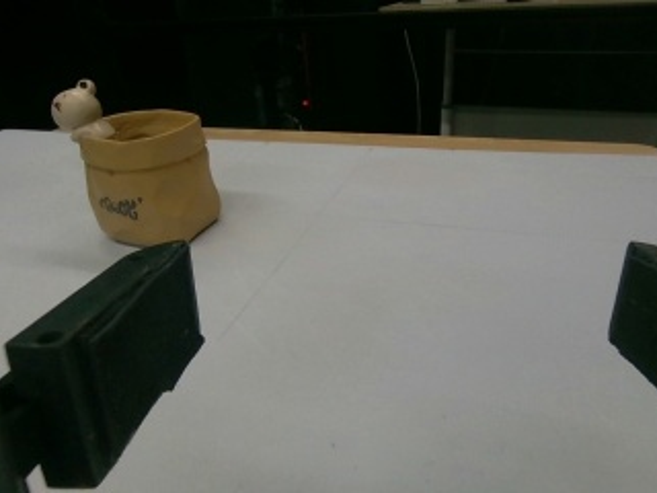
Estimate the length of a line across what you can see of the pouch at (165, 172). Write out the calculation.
True size ≈ 8.1 cm
Opposite edges: (87, 191), (209, 162)
Apparent size = √((209 - 87)² + (191 - 162)²) = 125 px
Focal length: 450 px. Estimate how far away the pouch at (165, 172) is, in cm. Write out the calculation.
Depth = focal length × true size / apparent size = 450 × 8.1 / 125 = 29.2 cm
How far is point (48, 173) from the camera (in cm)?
44.1
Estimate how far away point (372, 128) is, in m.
1.74
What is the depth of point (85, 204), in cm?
37.3
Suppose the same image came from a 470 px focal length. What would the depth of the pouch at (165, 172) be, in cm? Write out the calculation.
Depth = focal length × true size / apparent size = 470 × 8.1 / 125 = 30.5 cm
